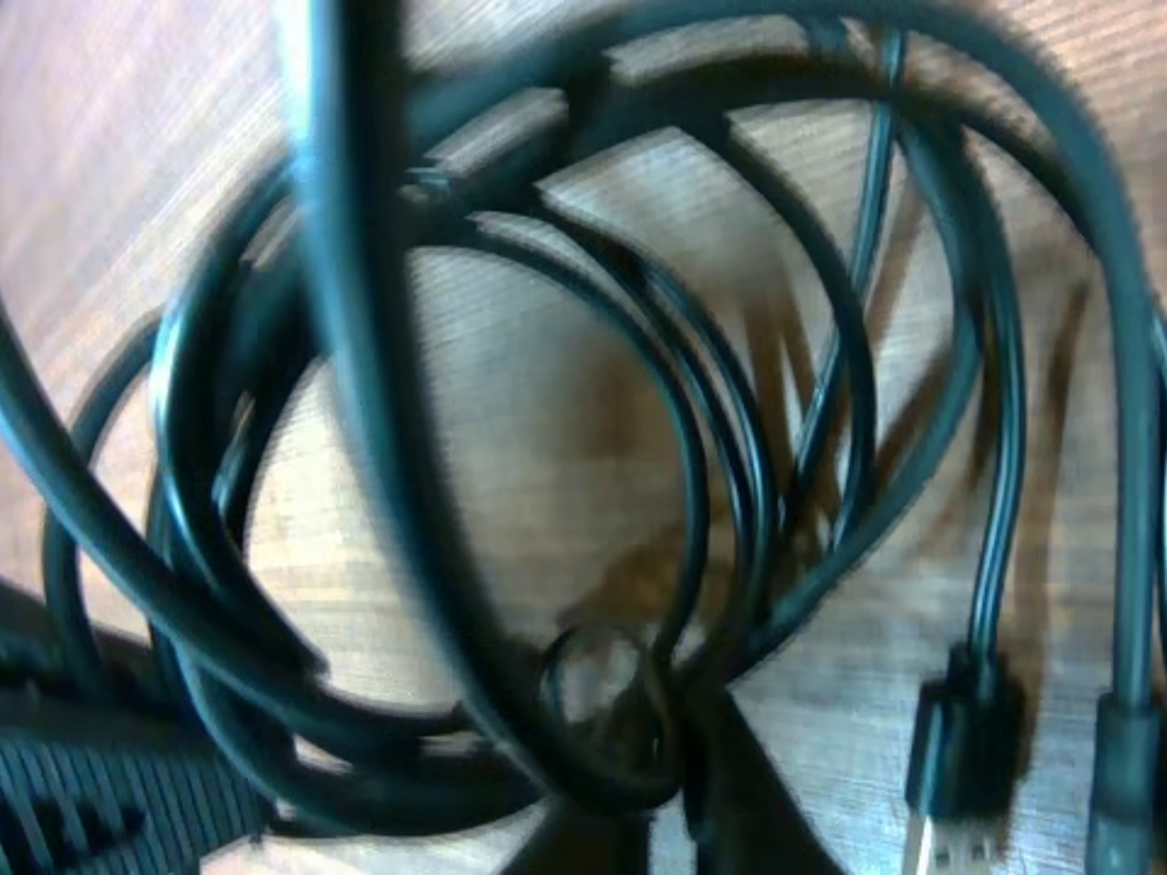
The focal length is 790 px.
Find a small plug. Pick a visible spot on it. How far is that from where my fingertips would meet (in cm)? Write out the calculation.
Where the fingertips would meet: at (676, 725), depth: about 9.5 cm
Small plug: at (968, 730), depth: about 10.0 cm
Forward = object depth - fingertip depth = 10.0 - 9.5 = 0.5 cm
Right of the fingertips: about 3.7 cm
Down from the fingertips: about 0.3 cm
Straight-line distance = sqrt(forward^2 + right^2 + down^2) = sqrt(0.5^2 + 3.7^2 + 0.3^2) = 3.7 cm
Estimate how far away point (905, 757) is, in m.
0.116
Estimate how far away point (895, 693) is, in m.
0.116
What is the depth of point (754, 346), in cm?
12.7
